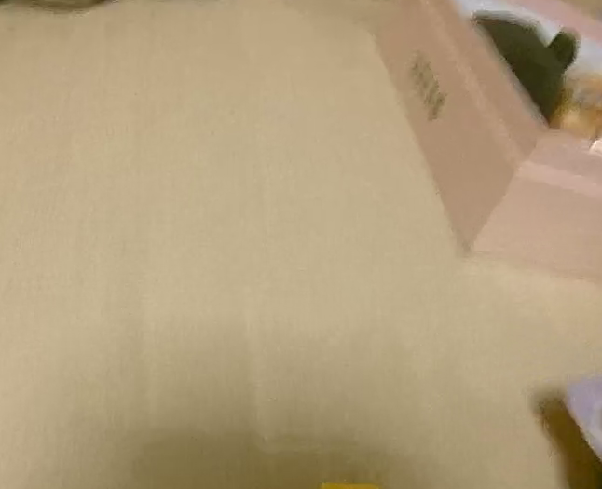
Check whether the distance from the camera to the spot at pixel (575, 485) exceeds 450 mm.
No.
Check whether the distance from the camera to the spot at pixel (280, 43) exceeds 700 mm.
No.
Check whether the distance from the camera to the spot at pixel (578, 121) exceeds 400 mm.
No.
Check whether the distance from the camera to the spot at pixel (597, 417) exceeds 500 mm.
No.
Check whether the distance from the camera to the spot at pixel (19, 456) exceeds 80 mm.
Yes.
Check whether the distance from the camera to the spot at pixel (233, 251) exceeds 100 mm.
Yes.
